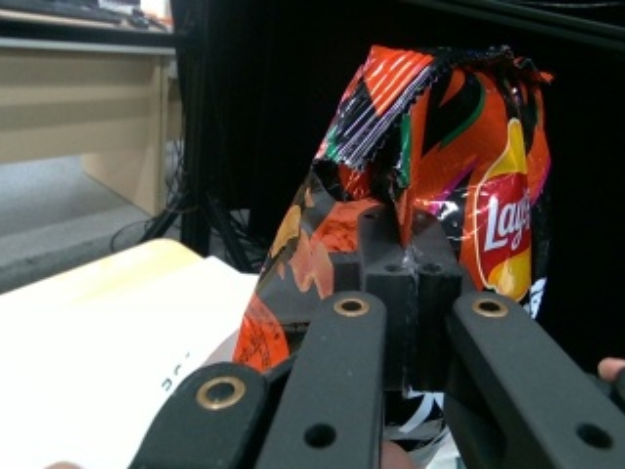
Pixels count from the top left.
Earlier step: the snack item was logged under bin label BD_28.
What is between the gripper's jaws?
a Lay's chip bag

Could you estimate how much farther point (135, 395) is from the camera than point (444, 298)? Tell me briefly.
Something like 27.0 centimetres.

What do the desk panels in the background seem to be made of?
wood or wood laminate

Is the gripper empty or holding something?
holding something

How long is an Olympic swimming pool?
50 metres

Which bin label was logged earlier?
The bin label logged earlier was BD_28.

